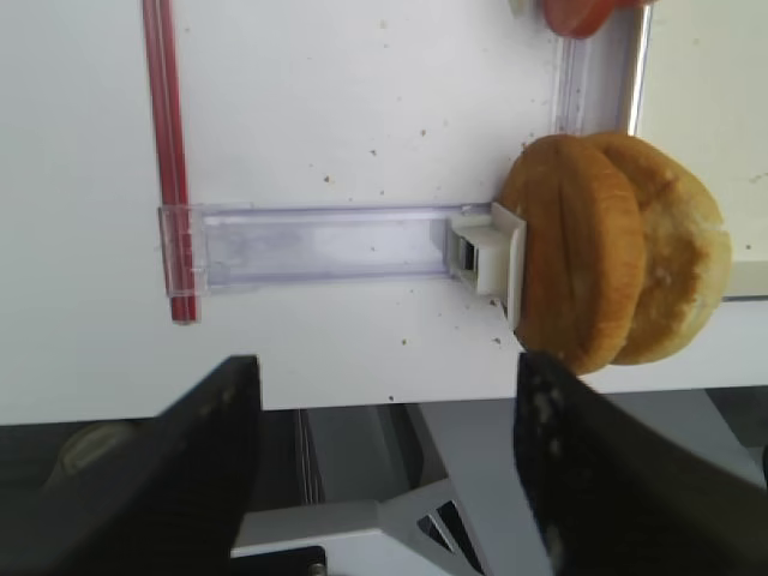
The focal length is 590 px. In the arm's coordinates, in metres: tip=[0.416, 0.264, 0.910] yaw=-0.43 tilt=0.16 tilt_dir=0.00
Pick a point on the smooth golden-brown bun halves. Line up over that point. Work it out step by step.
Smooth golden-brown bun halves: pixel (612, 265)
Going straight down, the gripper lands at: (335, 226)
Gap right in the image ≈ 0.077 m
Gap up in the image ≈ 0.007 m (measured parallel to the ground, though from here the point appears below the landing spot)
Image right, in the arm's axes = (cos(yaw), sin(yaw)) = (cos(-0.43), sin(-0.43)) = (0.909, -0.417)
Image up, in the arm's axes = (-sin(yaw), cos(yaw)) = (0.417, 0.909)
Move = gap right × image right + gap up × image up = 0.077 × (0.909, -0.417) + 0.007 × (0.417, 0.909) = (0.073, -0.026) m
Goal = tip + move = (0.416, 0.264) + (0.073, -0.026) = (0.489, 0.238) m
Distance to move = √(0.073² + (-0.026)²) = 0.077 m
Lined up before moving (within 0.02 m)? 0.077 ≥ 0.02, so no
